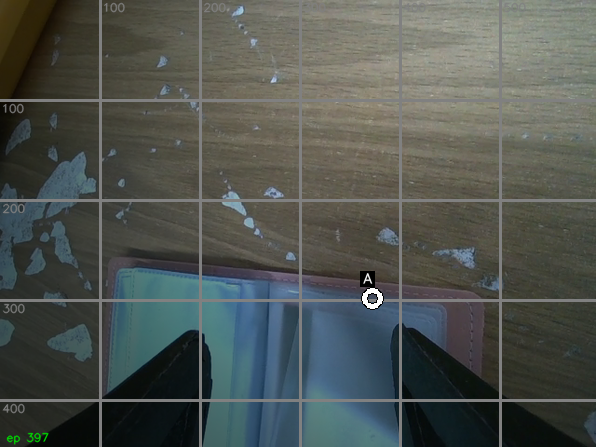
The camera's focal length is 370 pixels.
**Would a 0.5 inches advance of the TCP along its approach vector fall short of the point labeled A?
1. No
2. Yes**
2

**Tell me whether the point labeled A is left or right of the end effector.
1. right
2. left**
1

